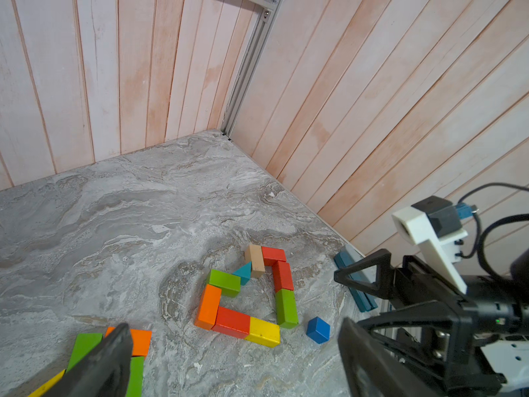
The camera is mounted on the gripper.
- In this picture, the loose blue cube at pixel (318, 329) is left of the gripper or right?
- Pretty sure it's right.
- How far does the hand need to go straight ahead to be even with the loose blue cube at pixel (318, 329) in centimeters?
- Something like 21.2 cm.
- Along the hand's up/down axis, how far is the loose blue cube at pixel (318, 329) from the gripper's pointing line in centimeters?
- The loose blue cube at pixel (318, 329) is 30.3 cm down.
